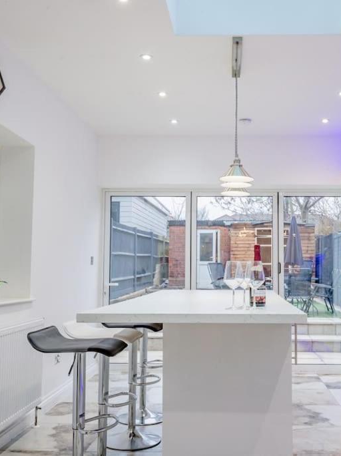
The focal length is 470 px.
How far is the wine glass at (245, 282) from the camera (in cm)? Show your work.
Opposite edges: (244, 261), (244, 308)
Real span ≈ 22.4 cm
Span in pixels = 308 - 261 = 47 px
Depth = focal length * real span / span in pixels = 470 * 22.4 / 47 = 224.0 cm
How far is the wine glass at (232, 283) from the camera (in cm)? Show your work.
Opposite edges: (239, 261), (231, 308)
Real span ≈ 22.9 cm
Span in pixels = sqrt((239 - 231)^2 + (308 - 261)^2) = 48 px
Depth = focal length * real span / span in pixels = 470 * 22.9 / 48 = 224.2 cm
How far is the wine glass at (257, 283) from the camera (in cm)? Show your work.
Opposite edges: (256, 260), (256, 305)
Real span ≈ 21.3 cm
Span in pixels = 305 - 260 = 45 px
Depth = focal length * real span / span in pixels = 470 * 21.3 / 45 = 222.5 cm
